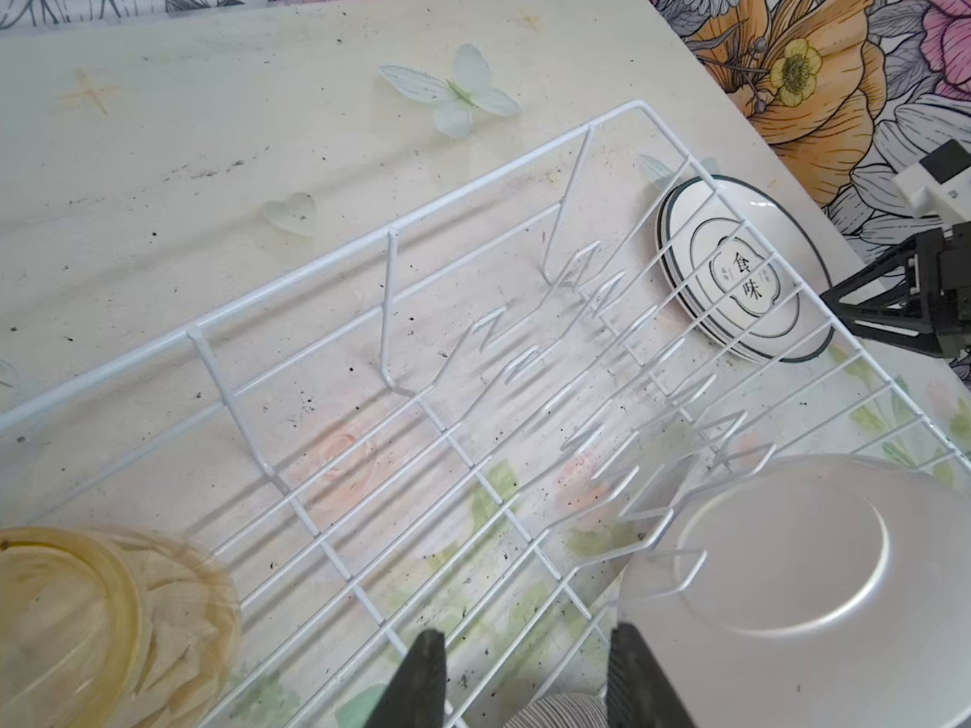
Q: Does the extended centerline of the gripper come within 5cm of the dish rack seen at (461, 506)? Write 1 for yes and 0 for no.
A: 0
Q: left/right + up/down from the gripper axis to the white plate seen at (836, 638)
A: Aligning the claw with the white plate seen at (836, 638) in the gripper's frame takes 12.5cm to the right and 9.1cm down.
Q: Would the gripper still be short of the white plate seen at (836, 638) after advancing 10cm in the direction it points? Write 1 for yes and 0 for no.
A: 0
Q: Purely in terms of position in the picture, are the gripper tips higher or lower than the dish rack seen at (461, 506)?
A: The gripper tips are lower in the picture.
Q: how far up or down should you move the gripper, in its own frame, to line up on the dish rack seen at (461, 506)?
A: The TCP, moving up or down in the tool frame to center on the dish rack seen at (461, 506), needs to go 11.1cm down.
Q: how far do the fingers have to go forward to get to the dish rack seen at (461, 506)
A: Something like 17.1cm.
